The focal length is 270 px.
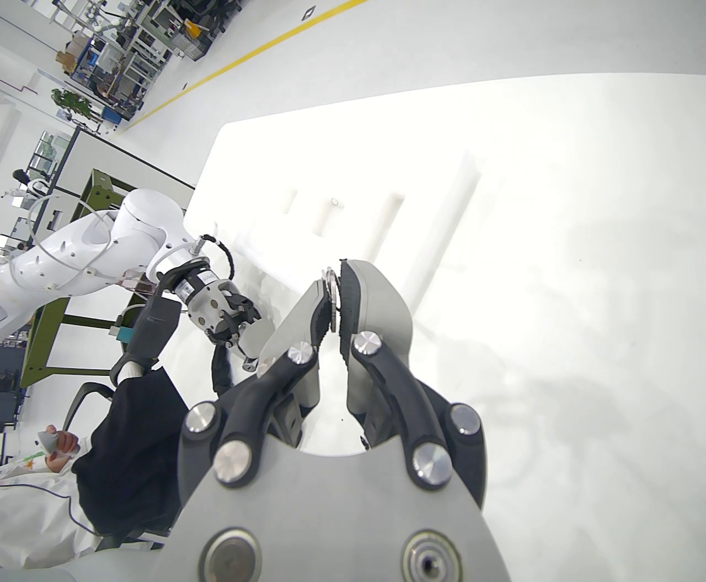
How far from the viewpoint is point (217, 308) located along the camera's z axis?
0.342 m

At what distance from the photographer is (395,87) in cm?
119.4

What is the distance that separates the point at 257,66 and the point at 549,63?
243.4cm

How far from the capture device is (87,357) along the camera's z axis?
2971mm

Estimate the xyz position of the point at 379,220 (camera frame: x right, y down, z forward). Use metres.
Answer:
(0.042, -0.069, 0.285)

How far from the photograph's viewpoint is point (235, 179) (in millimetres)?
563

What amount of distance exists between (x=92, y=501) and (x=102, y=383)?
1.777 ft

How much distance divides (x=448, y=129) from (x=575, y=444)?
0.316 metres

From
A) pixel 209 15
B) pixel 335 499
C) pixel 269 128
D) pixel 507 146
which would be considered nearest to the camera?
pixel 335 499

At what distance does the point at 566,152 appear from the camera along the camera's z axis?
214mm

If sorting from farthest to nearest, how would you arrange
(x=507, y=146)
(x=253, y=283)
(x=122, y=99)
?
(x=122, y=99), (x=253, y=283), (x=507, y=146)

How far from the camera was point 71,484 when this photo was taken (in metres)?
0.652

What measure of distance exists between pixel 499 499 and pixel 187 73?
581.4 cm

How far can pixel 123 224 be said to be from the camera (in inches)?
13.18

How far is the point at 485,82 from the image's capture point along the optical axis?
26.9cm

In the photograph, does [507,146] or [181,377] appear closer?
[507,146]

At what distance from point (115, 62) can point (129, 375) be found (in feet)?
21.074

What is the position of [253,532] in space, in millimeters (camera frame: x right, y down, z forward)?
(-16, 46, 47)

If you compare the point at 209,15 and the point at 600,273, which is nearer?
the point at 600,273

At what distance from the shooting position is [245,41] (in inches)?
106.43

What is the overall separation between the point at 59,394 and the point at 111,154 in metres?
3.601

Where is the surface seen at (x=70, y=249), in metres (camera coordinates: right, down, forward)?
(-0.339, -0.046, 0.320)

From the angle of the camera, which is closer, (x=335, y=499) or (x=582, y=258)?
(x=335, y=499)
